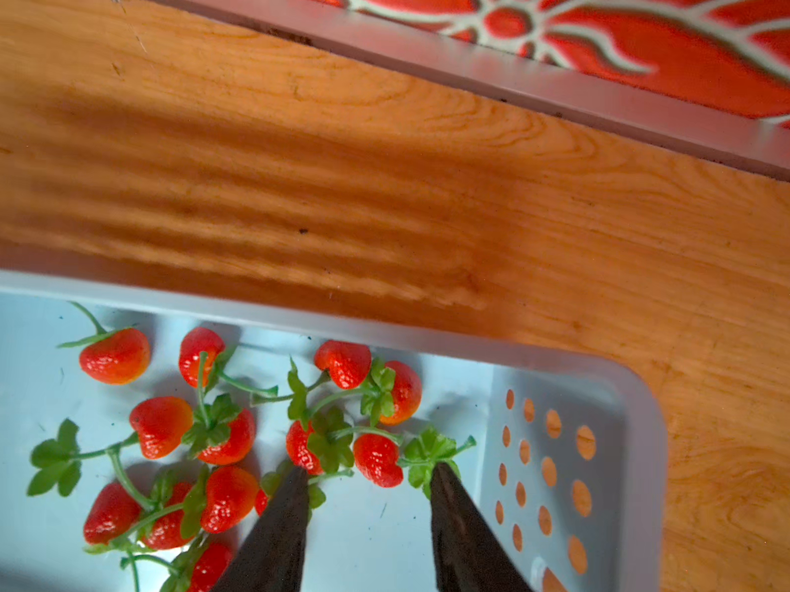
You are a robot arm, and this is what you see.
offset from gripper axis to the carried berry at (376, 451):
Right by 0.001 m; down by 0.043 m
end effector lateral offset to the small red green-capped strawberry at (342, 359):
Left by 0.015 m
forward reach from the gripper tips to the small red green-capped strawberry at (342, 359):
0.062 m
